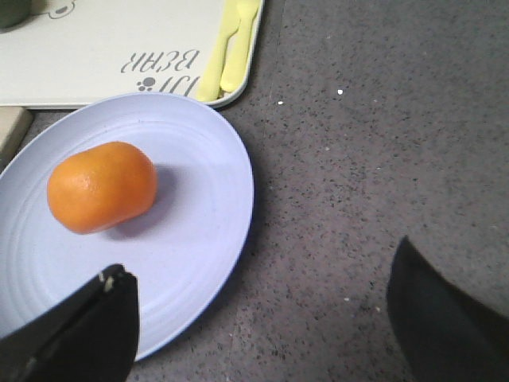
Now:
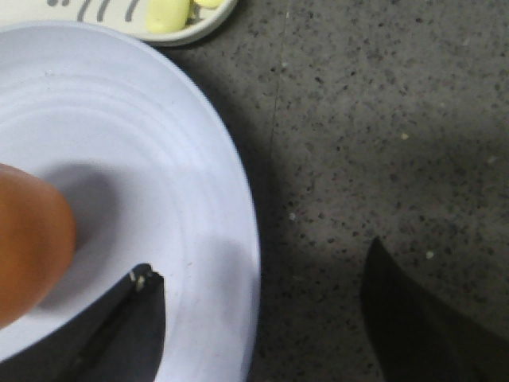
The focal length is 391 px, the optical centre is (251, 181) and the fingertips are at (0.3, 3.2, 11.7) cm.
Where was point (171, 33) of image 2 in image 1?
[210, 101]
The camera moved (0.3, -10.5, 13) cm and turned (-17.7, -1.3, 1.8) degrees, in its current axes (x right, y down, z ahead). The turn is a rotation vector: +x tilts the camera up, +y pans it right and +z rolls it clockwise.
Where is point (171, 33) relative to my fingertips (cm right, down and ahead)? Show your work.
Match in image 1: (210, 101)
Lens distortion: small
With the camera's turn undone = (210, 101) rotated by (17.7, 1.3, -1.8) degrees = (210, -36)
Shift in y = -36 - 33 = -69 px
Pixels from centre = -36 - 181 = -217 px
Depth = (focal length * move down - pixels from centre * move ahead) / shift = (391 * (-10.5) - (-217) * 13) / (-69) = (-4105.5 - (-2821)) / (-69) = -1284.5 / (-69) = 18.6 cm
Right of the camera = (x - centre x) * depth / focal length = (171 - 251) * 18.6 / 391 = -3.8 cm
Down from the camera = (y - centre y) * depth / focal length = (33 - 181) * 18.6 / 391 = -7.0 cm
Offset = (right, down, depth) - fingertips = (-3.8, -7.0, 18.6) - (0.3, 3.2, 11.7) = (-4.1, -10.2, 6.9) cm
Is that point where the fingertips would close? no
